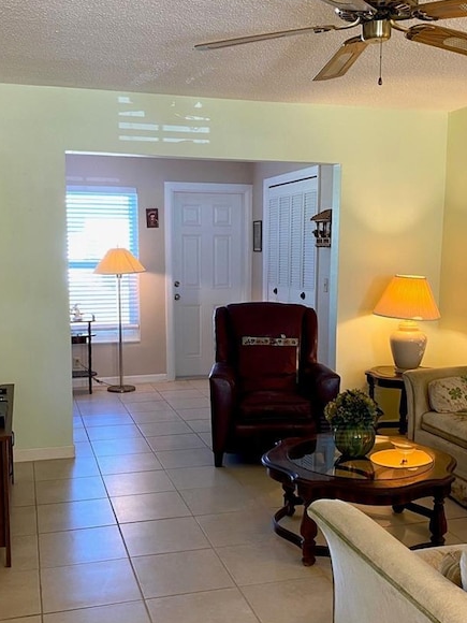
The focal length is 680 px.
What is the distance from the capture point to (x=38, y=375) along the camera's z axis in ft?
14.8

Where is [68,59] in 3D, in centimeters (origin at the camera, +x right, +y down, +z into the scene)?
(-89, -135, 369)

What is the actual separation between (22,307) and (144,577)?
218 centimetres

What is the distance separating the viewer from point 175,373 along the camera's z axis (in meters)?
7.41

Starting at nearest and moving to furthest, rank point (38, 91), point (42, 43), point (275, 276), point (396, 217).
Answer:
1. point (42, 43)
2. point (38, 91)
3. point (396, 217)
4. point (275, 276)

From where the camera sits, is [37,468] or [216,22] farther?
[37,468]

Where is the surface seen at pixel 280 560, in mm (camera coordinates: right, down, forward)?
(220, 1158, 3100)

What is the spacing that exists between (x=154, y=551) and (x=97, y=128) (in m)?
2.73

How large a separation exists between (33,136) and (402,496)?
10.4ft

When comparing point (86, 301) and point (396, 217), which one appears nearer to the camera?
point (396, 217)

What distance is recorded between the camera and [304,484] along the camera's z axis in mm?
2912

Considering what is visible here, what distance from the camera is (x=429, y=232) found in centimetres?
534

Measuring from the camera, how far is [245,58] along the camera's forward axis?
3.67 meters

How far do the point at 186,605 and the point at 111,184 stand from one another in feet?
16.6

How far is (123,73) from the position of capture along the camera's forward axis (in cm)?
400

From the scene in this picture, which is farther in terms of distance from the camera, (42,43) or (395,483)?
(42,43)

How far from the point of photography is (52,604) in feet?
8.94

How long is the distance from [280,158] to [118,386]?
321cm

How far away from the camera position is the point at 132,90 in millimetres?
4467

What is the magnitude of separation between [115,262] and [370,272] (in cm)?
264

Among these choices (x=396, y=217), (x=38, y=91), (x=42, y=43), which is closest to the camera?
(x=42, y=43)

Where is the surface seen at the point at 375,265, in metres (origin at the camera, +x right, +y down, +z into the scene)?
(1.09, -0.35, 5.24)

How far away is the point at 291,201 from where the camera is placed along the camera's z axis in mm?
6472
